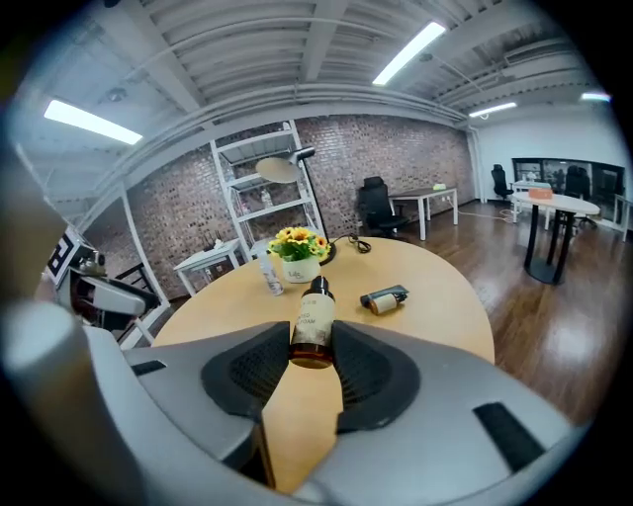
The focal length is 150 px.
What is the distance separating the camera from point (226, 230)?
86.76 inches

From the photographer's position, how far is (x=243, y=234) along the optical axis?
225.4 centimetres

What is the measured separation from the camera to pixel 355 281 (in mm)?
418

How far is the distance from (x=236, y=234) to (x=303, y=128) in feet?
6.72

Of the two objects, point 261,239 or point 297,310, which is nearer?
point 297,310

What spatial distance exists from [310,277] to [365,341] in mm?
408

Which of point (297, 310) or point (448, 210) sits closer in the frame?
point (297, 310)

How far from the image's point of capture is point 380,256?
51.5cm

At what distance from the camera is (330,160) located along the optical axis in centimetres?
228.7

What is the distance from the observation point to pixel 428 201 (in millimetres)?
2777

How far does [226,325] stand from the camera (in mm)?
355

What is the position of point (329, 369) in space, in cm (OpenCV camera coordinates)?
(2.6, 19.6, 20.0)

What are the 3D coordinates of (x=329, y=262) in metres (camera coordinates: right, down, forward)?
(0.062, 0.061, 0.581)

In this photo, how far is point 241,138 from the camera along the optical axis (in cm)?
190.7

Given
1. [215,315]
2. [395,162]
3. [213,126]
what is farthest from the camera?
[395,162]

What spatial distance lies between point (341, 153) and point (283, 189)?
1.18 m

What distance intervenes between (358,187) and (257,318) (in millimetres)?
2634
